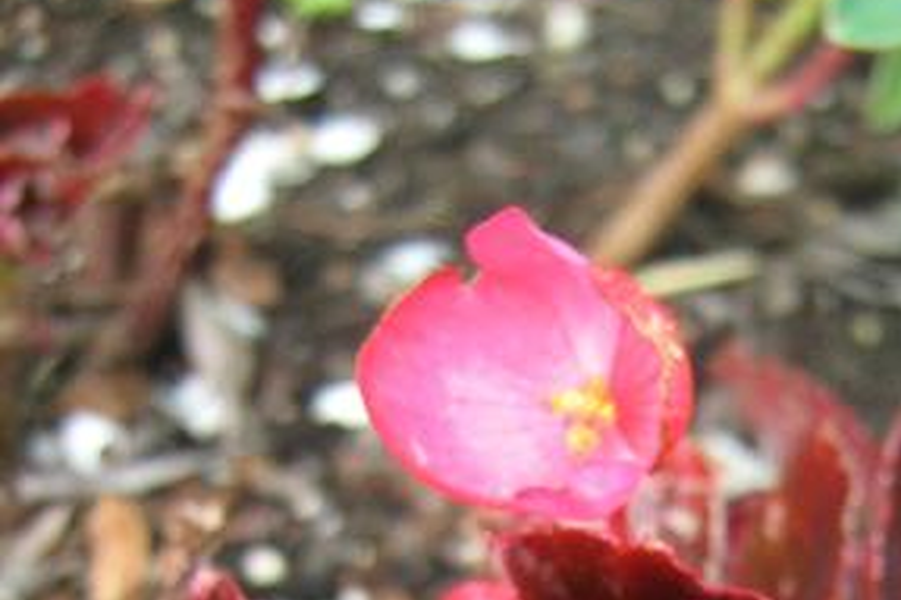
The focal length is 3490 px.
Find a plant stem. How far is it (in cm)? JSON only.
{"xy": [723, 111], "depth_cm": 34.4}
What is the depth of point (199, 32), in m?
0.373
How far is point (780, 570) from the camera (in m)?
0.278
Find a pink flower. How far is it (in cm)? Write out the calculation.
Location: (528, 378)
Edge pixels: (365, 343), (689, 409)
Size in the image = sqrt((689 - 365)^2 + (409 - 343)^2) = 331 px
Physical size ≈ 2.2 cm
Distance from the camera = focal length * physical size / size in the image = 3490 * 2.2 / 331 = 23.2 cm
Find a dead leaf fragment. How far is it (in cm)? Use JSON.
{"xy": [117, 567], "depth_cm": 32.1}
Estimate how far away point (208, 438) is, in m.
0.337
